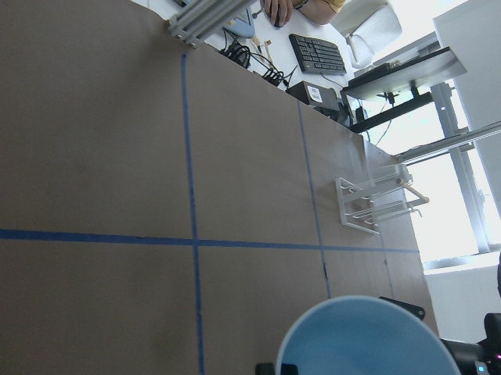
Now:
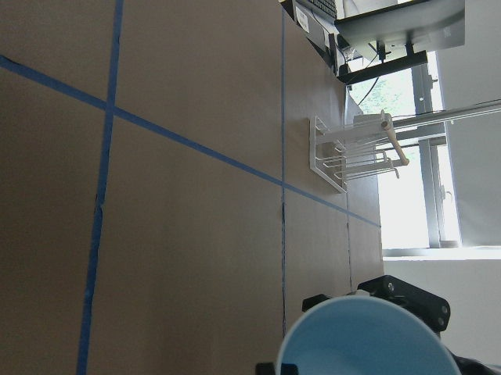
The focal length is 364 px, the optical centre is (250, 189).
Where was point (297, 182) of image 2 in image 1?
[333, 240]
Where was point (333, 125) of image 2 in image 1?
[356, 177]
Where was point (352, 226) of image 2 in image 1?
[390, 260]
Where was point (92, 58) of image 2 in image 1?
[180, 213]
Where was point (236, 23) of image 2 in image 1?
[264, 134]
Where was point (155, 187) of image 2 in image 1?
[230, 286]
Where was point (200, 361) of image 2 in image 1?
out of view
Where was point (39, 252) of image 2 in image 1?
[173, 354]
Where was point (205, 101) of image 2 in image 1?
[252, 207]
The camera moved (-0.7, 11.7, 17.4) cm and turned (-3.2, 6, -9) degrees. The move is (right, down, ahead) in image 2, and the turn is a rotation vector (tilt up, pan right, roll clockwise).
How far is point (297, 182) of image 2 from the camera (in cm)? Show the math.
In image 1: (333, 240)
Lens distortion: small
With the camera's turn undone = (333, 240) rotated by (3.2, -6, 9) degrees = (286, 228)
Parallax in y = 228 − 182 = 46 px
Pixels from centre = 228 − 189 = 39 px
Depth = (focal length × move down − pixels from centre × move ahead) ÷ parallax = (364 × 11.7 − 39 × 17.4) ÷ 46 = (4258.8 − 678.6) ÷ 46 = 3580.2 ÷ 46 = 77.8 cm
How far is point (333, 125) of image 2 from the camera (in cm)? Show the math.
In image 1: (356, 177)
Lens distortion: small
With the camera's turn undone = (356, 177) rotated by (3.2, -6, 9) degrees = (318, 171)
Parallax in y = 171 − 125 = 46 px
Pixels from centre = 171 − 189 = -18 px
Depth = (focal length × move down − pixels from centre × move ahead) ÷ parallax = (364 × 11.7 − (-18) × 17.4) ÷ 46 = (4258.8 − (-313.2)) ÷ 46 = 4572 ÷ 46 = 99.4 cm
